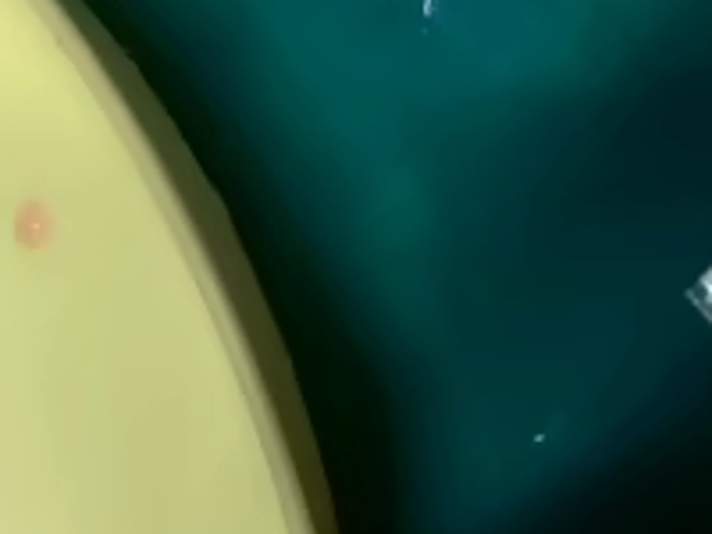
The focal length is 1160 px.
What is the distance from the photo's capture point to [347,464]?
101 millimetres

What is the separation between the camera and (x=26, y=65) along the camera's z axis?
10.7 cm

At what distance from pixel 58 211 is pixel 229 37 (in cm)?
2.3

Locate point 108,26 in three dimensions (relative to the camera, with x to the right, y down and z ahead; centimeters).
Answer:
(-2.3, -2.3, 10.8)

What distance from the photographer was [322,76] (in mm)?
99

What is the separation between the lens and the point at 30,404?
0.362ft

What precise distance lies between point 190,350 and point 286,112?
0.02 metres

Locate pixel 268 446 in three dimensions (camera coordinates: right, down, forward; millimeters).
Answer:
(-7, 15, 99)

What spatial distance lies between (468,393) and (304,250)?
0.74 inches

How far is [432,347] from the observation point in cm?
9.7

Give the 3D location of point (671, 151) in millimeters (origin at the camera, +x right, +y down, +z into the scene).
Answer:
(24, -9, 87)

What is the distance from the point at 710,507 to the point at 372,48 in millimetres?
45

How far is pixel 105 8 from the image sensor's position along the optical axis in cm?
10.8

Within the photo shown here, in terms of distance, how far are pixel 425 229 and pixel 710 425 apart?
27 millimetres

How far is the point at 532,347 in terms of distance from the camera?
93 millimetres

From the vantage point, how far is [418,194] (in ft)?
0.32

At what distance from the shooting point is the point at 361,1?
0.318 ft
